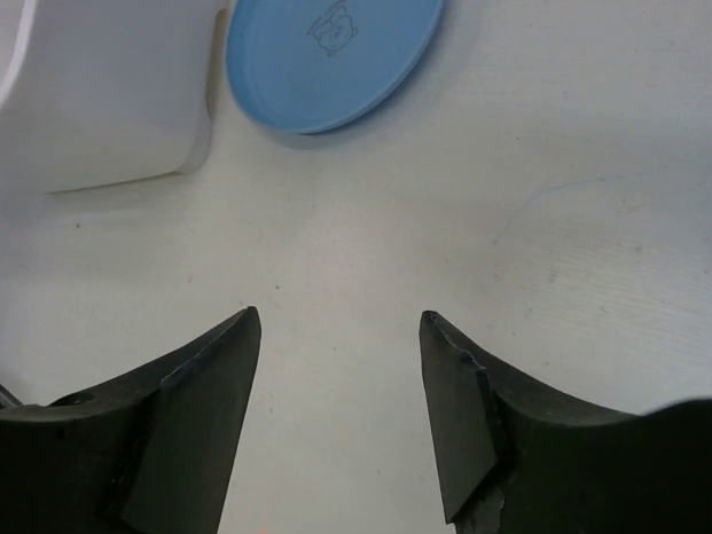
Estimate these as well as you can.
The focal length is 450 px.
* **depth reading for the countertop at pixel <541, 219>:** 26.4 centimeters
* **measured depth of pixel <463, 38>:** 31.0 centimeters
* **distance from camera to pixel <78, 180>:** 44.4 centimeters
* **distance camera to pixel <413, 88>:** 32.2 centimeters
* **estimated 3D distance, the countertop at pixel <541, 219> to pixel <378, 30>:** 19.4 centimeters
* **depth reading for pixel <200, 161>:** 41.4 centimeters
